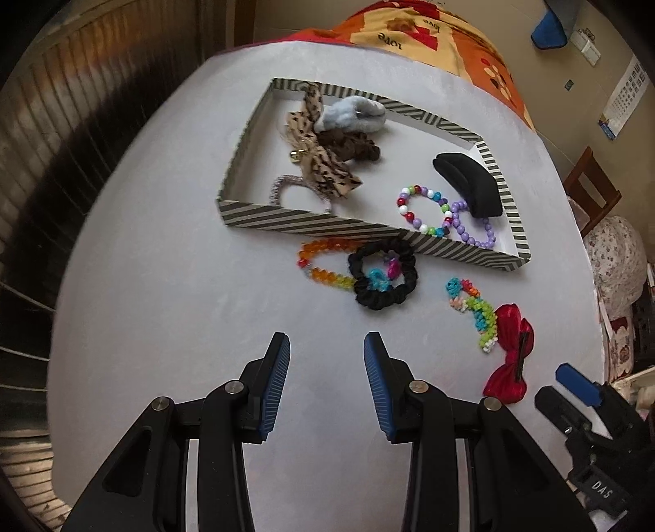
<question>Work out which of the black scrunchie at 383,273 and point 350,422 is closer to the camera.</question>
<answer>point 350,422</answer>
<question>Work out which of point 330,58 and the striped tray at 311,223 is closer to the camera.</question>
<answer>striped tray at 311,223</answer>
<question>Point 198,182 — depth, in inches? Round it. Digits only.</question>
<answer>8</answer>
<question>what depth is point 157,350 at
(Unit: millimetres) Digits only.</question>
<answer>154</answer>
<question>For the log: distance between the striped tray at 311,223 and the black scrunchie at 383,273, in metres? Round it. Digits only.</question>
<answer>0.07</answer>
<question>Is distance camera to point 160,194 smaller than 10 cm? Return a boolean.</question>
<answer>False</answer>
